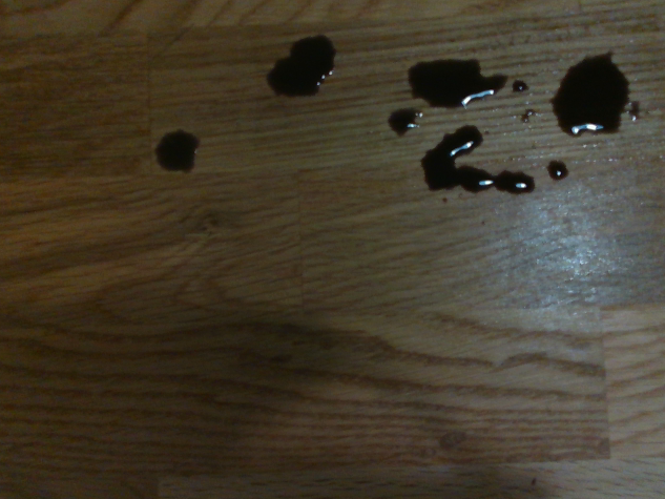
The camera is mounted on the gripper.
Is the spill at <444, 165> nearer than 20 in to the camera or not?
Yes.
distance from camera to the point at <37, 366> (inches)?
Relative to the camera, the point at <37, 366> sits at a depth of 8.9 in.
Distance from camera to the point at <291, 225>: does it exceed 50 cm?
No.
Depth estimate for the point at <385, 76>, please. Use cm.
Looking through the camera, the point at <385, 76> is about 23.2 cm away.
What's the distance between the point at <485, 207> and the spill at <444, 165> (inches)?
The point at <485, 207> and the spill at <444, 165> sit about 0.8 in from each other.
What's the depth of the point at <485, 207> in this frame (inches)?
The point at <485, 207> appears at a camera distance of 9.0 in.
